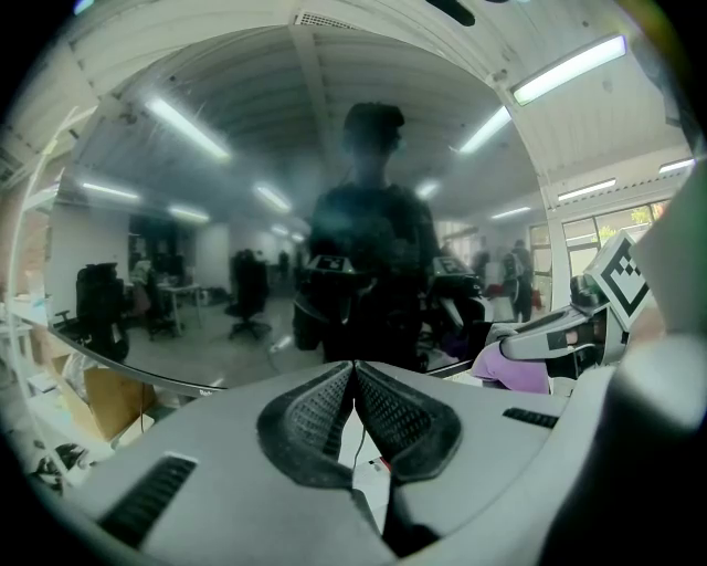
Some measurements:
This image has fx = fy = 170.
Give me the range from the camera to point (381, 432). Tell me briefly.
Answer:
The camera sees point (381, 432) at a depth of 6.8 centimeters.
